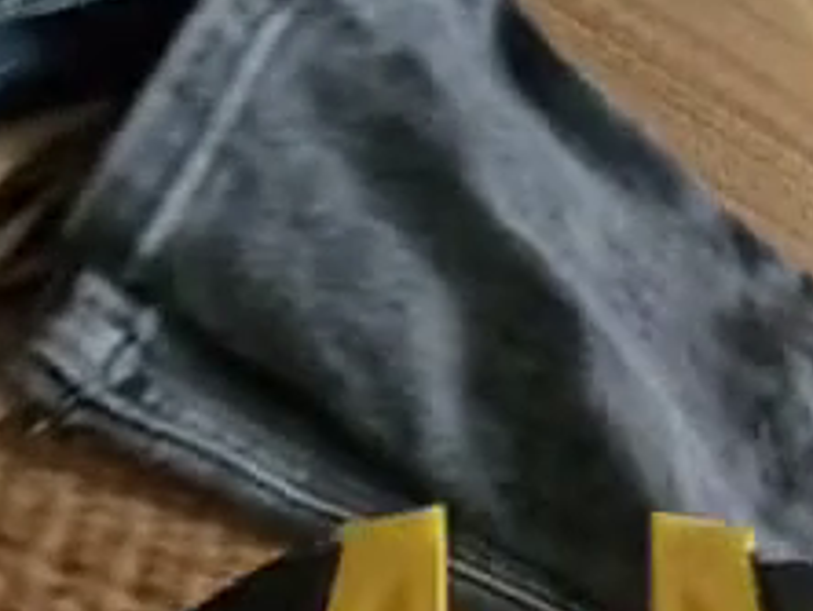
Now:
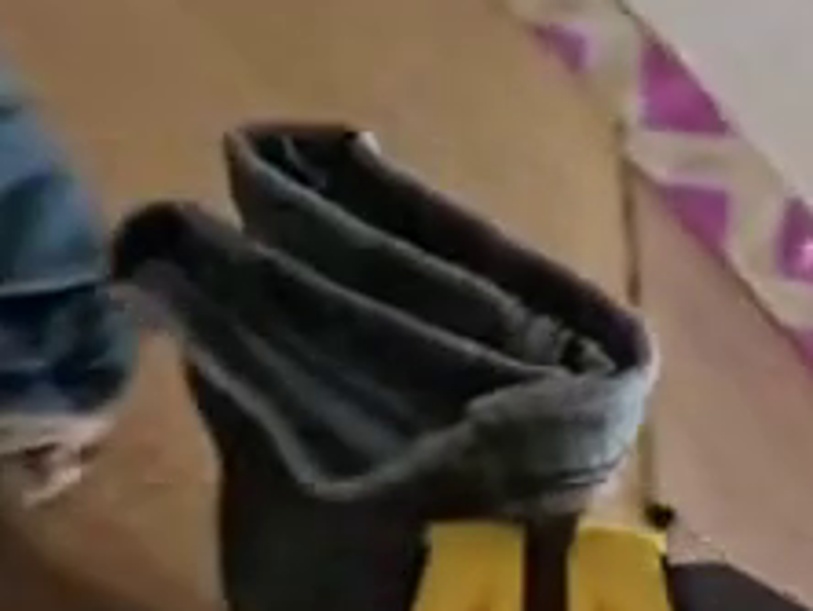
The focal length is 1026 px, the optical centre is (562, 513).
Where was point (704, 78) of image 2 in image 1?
out of view
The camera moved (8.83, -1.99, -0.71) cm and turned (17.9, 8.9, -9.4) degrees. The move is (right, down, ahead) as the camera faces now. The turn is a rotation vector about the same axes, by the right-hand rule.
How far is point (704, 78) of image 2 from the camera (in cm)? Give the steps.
In image 1: out of view, so can't triangulate
Depth ≈ 203.5 cm
